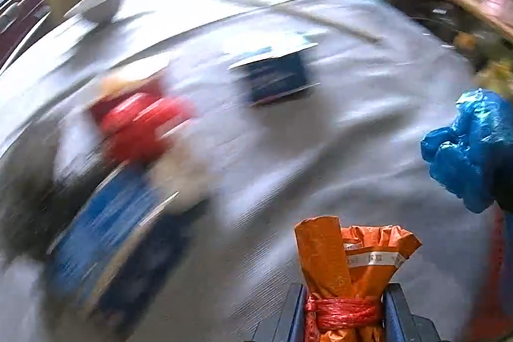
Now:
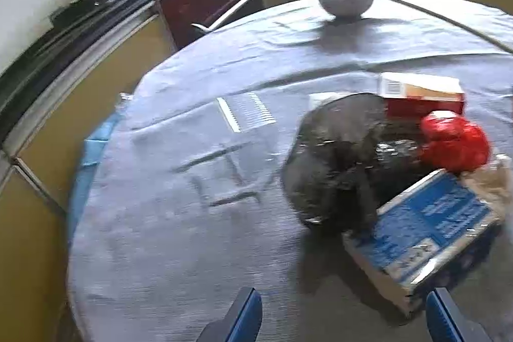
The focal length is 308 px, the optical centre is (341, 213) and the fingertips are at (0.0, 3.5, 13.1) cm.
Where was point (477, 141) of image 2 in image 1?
[155, 122]
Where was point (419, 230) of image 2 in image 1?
[89, 245]
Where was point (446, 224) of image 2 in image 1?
[113, 229]
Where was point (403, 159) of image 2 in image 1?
[91, 169]
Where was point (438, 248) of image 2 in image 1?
[107, 257]
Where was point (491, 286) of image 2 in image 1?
[200, 276]
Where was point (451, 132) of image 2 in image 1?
[121, 124]
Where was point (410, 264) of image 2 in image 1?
[87, 282]
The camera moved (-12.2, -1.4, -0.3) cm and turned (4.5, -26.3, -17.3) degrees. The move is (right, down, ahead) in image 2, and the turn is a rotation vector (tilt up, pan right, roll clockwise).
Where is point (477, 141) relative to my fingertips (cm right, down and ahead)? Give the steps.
In image 1: (155, 122)
Lens distortion: too large to triangulate
Depth by eye ~ 22.2 cm
Right of the camera ~ 10.7 cm
Down from the camera ~ -5.7 cm
From the fingertips = (right, down, depth) - fingertips = (10.7, -5.7, 22.2) - (0.0, 3.5, 13.1) = (10.7, -9.2, 9.1) cm
Is that point where the fingertips would close? no
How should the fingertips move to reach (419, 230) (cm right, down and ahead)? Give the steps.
In image 1: (89, 245)
Lens distortion: too large to triangulate
Depth by eye ~ 19.2 cm
Right of the camera = (x - centre x) * depth / focal length = (419 - 341) * 19.2 / 308 = 4.9 cm
Down from the camera = (y - centre y) * depth / focal length = (230 - 213) * 19.2 / 308 = 1.1 cm
From the fingertips = (right, down, depth) - fingertips = (4.9, 1.1, 19.2) - (0.0, 3.5, 13.1) = (4.9, -2.4, 6.1) cm
Is that point where the fingertips would close? no
